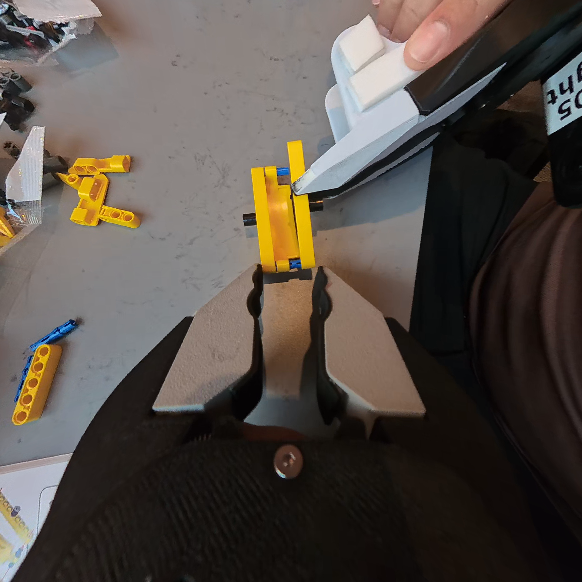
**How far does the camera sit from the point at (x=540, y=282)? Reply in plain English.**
Measured from the camera, the point at (x=540, y=282) is 204 mm away.

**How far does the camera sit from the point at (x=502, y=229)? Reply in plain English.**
Measured from the camera, the point at (x=502, y=229) is 266 mm away.

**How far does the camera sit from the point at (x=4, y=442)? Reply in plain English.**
Measured from the camera, the point at (x=4, y=442) is 127 mm away.

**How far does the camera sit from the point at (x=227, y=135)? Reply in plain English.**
Measured from the camera, the point at (x=227, y=135) is 179 mm away.

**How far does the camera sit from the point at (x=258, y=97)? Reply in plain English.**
Measured from the camera, the point at (x=258, y=97) is 188 mm away.

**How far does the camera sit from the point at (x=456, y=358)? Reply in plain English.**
Measured from the camera, the point at (x=456, y=358) is 245 mm away.

